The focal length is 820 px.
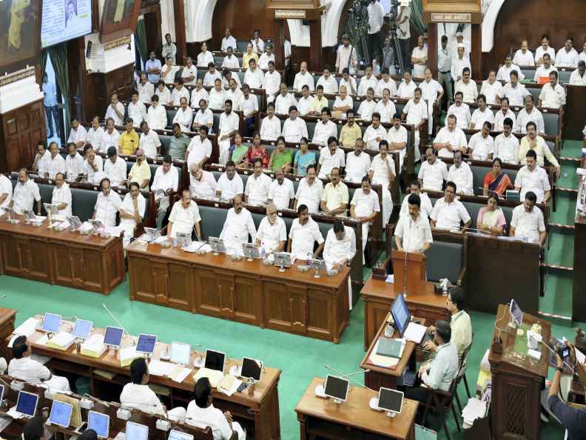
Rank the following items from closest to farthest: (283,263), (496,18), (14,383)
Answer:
(14,383) → (283,263) → (496,18)

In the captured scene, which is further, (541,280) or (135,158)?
(135,158)

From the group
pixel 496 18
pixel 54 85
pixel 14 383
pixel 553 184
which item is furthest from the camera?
pixel 496 18

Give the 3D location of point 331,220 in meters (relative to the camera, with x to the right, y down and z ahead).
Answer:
(0.47, 0.00, 9.80)

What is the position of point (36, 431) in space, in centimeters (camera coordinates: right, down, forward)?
(-186, 153, 592)

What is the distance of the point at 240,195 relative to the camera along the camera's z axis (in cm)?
1057

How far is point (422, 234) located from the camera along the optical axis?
360 inches

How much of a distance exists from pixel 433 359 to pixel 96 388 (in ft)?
10.6

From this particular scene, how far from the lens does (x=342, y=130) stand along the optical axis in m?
13.0

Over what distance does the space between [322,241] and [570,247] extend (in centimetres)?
352

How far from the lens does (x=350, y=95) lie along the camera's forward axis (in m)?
14.5

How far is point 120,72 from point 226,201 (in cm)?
633

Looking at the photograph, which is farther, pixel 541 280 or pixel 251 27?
pixel 251 27

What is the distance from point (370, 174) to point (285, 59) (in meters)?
7.64

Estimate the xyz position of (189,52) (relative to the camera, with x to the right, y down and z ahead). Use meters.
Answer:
(-2.47, -3.98, 19.40)

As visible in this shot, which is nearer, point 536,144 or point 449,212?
point 449,212

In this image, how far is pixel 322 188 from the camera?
35.7 ft

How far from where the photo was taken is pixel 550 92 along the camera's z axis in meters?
14.0

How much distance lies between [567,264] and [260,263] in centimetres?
402

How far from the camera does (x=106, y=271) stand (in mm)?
10264

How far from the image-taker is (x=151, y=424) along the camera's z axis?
21.3 feet

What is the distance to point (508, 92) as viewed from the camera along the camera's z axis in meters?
14.4

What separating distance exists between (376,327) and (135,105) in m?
7.79
